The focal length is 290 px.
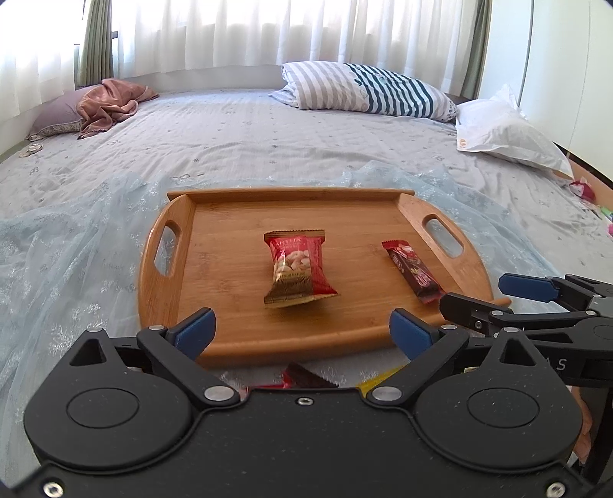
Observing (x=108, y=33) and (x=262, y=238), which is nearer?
(x=262, y=238)

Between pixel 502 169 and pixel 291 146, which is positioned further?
pixel 502 169

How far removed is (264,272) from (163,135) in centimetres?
62.1

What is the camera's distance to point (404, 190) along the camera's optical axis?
1.474 feet

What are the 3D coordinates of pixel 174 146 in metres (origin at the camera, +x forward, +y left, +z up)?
(0.600, 0.307, 0.224)

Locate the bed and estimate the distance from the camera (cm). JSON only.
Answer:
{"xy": [236, 145], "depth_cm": 59.5}

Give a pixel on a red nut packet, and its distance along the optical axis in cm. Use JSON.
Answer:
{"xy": [296, 271], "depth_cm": 24.7}

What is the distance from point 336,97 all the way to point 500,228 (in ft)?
2.966

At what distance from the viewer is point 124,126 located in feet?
2.489

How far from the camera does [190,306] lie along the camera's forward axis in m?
0.242

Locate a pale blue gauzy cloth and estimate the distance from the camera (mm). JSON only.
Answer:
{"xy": [76, 276], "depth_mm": 240}

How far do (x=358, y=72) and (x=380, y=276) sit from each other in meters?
1.248

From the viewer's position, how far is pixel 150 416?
1.83 inches

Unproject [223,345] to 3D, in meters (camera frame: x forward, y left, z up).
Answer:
(0.196, 0.060, -0.076)

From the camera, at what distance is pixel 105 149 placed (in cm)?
59.0

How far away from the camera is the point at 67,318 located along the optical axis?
203 mm

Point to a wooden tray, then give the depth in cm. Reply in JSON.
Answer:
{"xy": [229, 290], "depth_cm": 26.5}

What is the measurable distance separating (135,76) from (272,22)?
2.755 feet

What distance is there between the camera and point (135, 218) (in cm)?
33.6

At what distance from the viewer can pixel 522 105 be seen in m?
1.074

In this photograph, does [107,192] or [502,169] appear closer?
[107,192]
